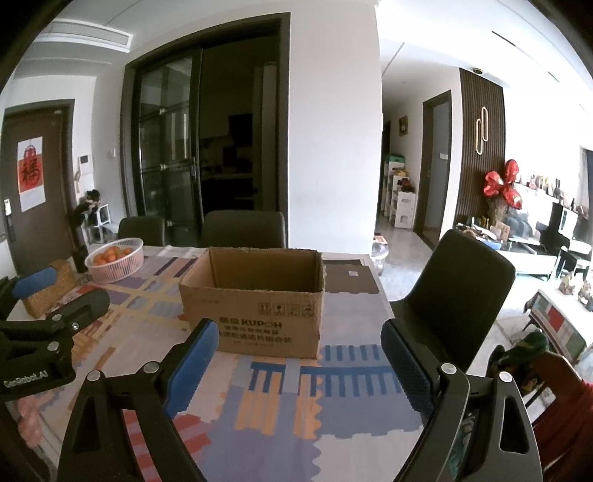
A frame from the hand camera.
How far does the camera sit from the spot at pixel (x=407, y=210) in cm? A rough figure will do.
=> 335 centimetres
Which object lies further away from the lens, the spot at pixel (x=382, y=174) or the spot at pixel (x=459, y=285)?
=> The spot at pixel (x=382, y=174)
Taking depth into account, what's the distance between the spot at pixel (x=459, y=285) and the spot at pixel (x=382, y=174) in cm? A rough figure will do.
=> 383 centimetres
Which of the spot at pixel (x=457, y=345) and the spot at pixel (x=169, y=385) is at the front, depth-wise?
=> The spot at pixel (x=169, y=385)
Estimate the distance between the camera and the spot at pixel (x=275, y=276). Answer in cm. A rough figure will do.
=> 47 centimetres
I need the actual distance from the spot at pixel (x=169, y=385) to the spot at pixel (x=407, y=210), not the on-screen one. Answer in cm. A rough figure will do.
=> 381 centimetres
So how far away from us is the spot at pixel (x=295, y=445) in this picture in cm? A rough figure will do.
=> 23 centimetres
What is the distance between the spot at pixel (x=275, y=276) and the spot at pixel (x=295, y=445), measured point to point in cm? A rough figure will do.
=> 32 centimetres
